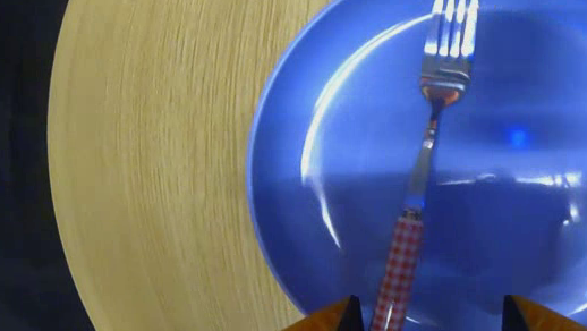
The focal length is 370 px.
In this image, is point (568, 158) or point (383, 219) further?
point (383, 219)

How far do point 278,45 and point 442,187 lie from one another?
12.0 centimetres

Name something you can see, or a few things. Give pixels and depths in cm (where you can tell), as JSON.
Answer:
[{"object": "fork", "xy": [397, 286]}, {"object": "table", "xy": [172, 108], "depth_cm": 23.6}]

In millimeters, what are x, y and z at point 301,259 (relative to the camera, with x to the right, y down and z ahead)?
(2, 50, 172)

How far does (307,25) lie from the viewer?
14.4 cm

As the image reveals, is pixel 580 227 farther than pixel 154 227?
No

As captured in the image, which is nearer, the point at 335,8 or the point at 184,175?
the point at 335,8

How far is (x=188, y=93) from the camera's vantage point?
0.228 meters

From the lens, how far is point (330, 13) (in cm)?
14.0

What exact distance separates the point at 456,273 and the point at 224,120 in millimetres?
155

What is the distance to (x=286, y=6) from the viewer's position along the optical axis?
0.623ft

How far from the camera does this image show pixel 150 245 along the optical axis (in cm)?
26.5

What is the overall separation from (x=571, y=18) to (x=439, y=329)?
176mm

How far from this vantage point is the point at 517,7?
0.122 m

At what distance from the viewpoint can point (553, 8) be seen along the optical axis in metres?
0.112

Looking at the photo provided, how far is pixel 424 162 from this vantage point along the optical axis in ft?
0.488

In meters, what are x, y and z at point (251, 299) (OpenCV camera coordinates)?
(-0.032, 0.094, 0.221)

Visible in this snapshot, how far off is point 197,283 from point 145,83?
0.524 ft
